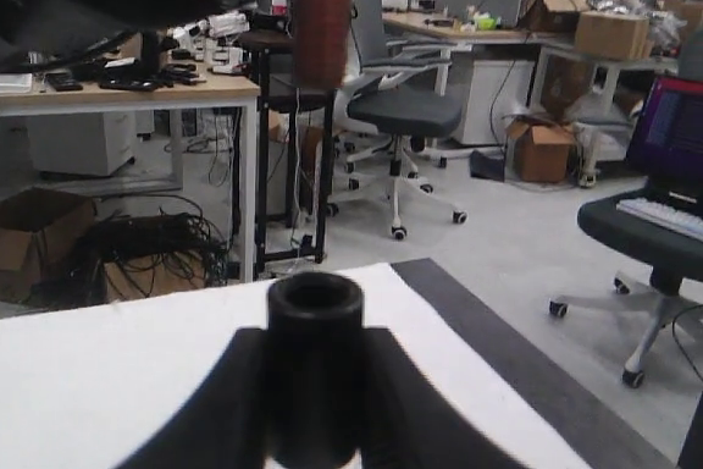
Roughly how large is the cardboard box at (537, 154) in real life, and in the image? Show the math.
True size ≈ 32.1 cm
Opposite edges: (531, 181), (544, 124)
Size in pixels = sqrt((544 - 531)^2 + (181 - 124)^2) = 58 px
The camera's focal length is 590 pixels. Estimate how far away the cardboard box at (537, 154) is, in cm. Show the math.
Depth = focal length * true size / size in pixels = 590 * 32.1 / 58 = 326.5 cm
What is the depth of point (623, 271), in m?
2.432
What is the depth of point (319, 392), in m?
0.104
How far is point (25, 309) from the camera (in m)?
1.975
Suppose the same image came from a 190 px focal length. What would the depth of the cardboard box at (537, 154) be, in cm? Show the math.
Depth = focal length * true size / size in pixels = 190 * 32.1 / 58 = 105.2 cm
